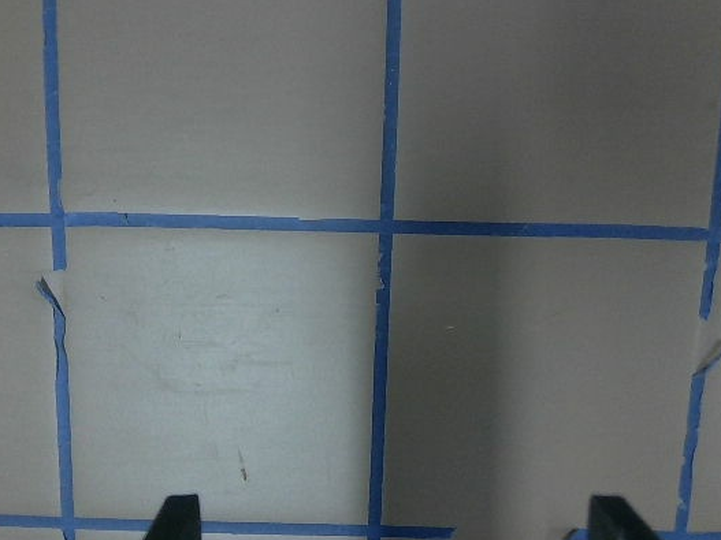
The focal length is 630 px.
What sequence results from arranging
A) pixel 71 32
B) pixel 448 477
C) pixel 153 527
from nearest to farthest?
1. pixel 153 527
2. pixel 71 32
3. pixel 448 477

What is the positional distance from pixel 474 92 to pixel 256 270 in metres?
0.203

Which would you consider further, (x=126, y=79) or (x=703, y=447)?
(x=703, y=447)

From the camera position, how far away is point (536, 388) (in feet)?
1.595

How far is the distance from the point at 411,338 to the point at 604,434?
167 millimetres

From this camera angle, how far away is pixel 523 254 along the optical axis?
0.473 meters

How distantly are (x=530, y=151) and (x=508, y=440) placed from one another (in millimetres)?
220

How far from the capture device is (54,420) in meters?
0.480

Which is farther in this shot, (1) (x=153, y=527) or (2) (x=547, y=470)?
(2) (x=547, y=470)

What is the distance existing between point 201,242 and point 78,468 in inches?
8.02

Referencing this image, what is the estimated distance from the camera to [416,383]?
0.483 metres

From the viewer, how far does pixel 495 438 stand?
0.490 meters

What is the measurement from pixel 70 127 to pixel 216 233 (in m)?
0.128

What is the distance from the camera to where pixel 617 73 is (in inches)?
18.08

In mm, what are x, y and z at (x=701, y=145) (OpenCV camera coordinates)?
(245, -90, 467)

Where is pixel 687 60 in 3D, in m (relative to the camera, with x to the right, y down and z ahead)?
(0.231, -0.148, 0.460)

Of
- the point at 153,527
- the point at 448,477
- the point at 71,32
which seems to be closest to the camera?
the point at 153,527

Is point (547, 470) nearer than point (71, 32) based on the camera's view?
No

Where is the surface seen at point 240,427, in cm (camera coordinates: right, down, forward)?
(-9.3, 12.1, 48.4)

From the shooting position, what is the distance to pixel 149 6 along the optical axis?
1.458 feet

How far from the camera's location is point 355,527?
1.628 ft

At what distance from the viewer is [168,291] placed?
0.470 m

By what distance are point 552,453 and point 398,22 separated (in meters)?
0.341
